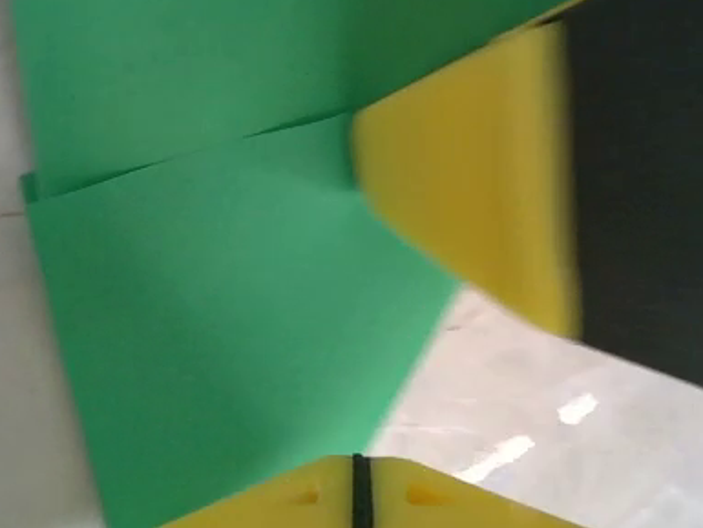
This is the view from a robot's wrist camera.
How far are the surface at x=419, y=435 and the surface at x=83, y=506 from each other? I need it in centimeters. Estimated: 5.8 cm.
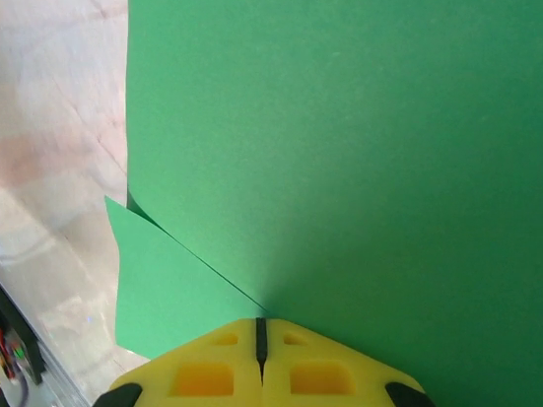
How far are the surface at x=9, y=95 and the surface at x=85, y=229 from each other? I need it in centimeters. Estimated: 6.9 cm.
